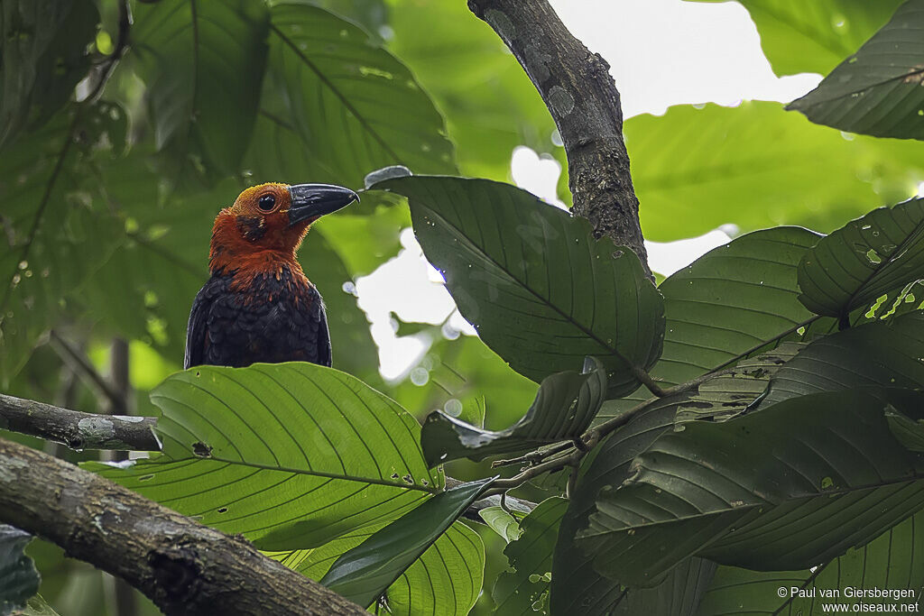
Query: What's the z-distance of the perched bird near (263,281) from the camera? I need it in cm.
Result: 71.2cm
